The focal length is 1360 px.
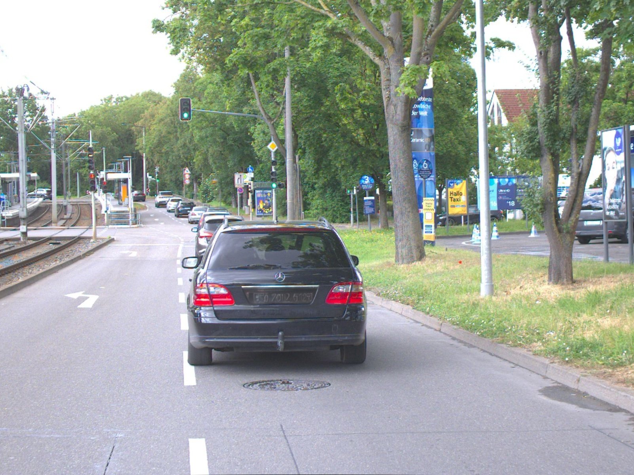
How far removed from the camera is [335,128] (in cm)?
6413

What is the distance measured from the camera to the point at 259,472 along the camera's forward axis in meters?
8.09

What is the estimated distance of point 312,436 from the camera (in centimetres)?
947

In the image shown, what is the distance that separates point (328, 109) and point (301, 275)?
4597 centimetres

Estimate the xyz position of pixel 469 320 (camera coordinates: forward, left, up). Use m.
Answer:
(17.19, -1.93, -1.05)

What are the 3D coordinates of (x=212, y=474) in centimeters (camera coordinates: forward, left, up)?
(812, 62, -141)

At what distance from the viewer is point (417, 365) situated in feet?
45.4

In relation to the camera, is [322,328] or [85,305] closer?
[322,328]

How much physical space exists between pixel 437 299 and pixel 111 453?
12304 millimetres

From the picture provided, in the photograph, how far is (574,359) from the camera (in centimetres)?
1263

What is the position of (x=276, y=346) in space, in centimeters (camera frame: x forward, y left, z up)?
(1232, 37, -99)

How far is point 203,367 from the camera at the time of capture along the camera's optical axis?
1310 cm

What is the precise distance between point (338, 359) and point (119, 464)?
4.43m

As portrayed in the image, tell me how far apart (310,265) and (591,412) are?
3.03 metres

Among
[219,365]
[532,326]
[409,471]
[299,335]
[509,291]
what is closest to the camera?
[409,471]

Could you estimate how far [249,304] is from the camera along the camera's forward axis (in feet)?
40.2

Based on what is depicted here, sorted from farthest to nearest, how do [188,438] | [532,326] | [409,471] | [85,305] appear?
1. [85,305]
2. [532,326]
3. [188,438]
4. [409,471]

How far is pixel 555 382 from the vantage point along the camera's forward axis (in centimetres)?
1257

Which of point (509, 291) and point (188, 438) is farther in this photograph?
point (509, 291)

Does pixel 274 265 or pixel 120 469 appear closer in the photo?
pixel 120 469

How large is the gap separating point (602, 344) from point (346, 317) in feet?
8.28

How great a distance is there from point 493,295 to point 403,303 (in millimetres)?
2105

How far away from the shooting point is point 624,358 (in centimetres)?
1224
